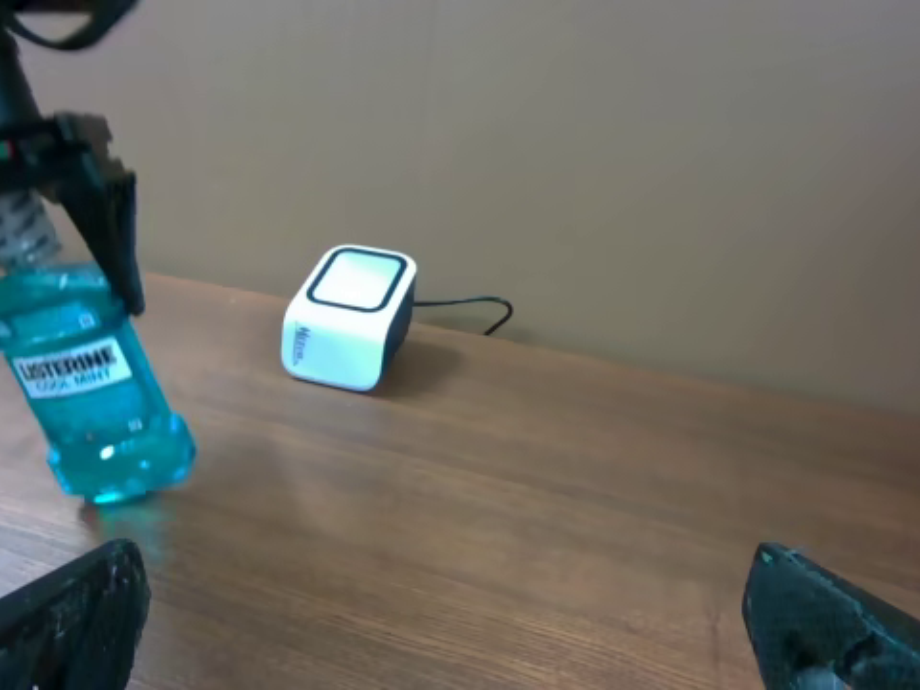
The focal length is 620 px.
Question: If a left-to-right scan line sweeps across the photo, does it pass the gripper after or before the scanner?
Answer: after

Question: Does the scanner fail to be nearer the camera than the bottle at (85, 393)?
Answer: yes

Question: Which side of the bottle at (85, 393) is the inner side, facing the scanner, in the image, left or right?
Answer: right

